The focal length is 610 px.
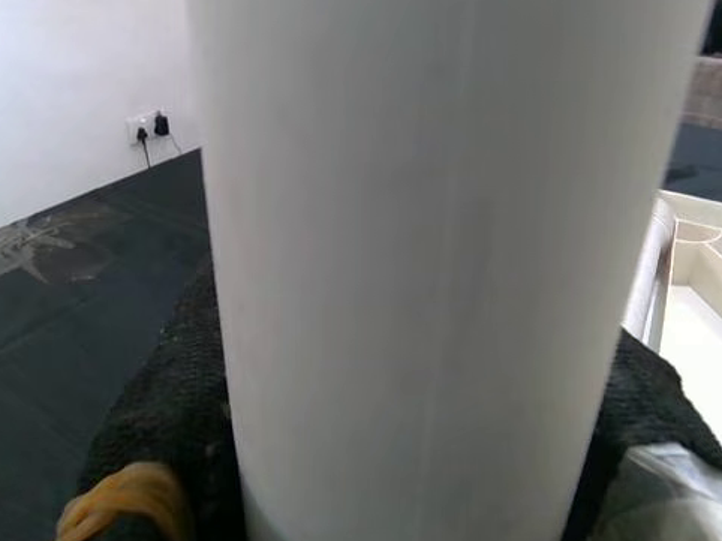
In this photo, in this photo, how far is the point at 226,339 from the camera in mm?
58

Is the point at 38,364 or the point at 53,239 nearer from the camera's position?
the point at 38,364

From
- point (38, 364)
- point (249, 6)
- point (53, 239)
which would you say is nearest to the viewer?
point (249, 6)

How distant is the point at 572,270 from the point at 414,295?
0.015 metres

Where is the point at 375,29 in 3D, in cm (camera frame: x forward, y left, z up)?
(4.9, -0.1, 2.0)

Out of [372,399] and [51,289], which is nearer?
[372,399]

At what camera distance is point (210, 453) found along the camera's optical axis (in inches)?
2.35

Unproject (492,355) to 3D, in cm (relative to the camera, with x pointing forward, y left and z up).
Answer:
(5.9, -1.2, -0.8)

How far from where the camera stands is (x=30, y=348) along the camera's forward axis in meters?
0.383

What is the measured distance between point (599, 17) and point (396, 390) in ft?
0.120

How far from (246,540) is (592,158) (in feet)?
0.166

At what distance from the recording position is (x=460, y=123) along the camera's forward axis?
0.051 meters

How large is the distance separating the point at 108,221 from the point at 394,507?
528 millimetres

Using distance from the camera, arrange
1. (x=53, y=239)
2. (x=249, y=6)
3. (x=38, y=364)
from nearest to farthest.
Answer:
(x=249, y=6), (x=38, y=364), (x=53, y=239)

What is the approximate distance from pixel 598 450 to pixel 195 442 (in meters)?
0.040

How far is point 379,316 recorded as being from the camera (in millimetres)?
58

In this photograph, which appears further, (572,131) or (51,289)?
(51,289)

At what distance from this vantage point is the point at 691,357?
36.1 centimetres

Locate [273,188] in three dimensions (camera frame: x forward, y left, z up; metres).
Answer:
(0.056, 0.008, 0.008)

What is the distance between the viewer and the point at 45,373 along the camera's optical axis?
364 millimetres

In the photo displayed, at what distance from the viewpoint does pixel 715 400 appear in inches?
13.10

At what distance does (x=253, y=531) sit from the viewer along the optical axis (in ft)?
0.206
